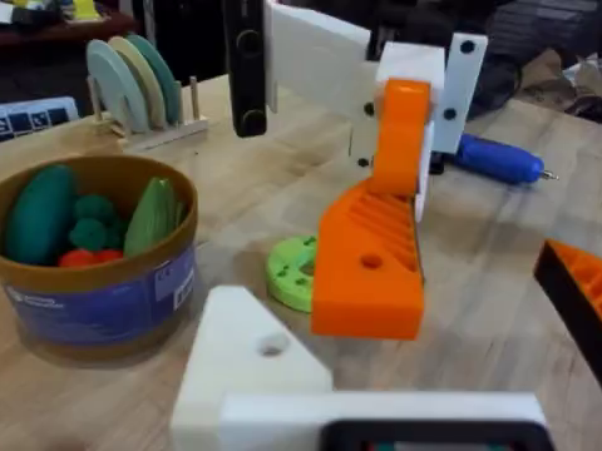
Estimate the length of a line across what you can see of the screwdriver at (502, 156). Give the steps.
Actual size ≈ 4.8 cm
Endpoints: (495, 179), (507, 144)
Apparent size = √((507 - 495)² + (179 - 144)²) = 37 px
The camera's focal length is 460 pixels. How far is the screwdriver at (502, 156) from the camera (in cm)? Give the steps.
Distance = focal length · actual size / apparent size = 460 · 4.8 / 37 = 59.7 cm
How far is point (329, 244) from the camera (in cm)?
17.6
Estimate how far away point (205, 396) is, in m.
0.096
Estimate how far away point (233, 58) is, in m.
0.342
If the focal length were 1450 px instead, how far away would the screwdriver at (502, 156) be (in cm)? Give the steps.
Distance = focal length · actual size / apparent size = 1450 · 4.8 / 37 = 188.1 cm
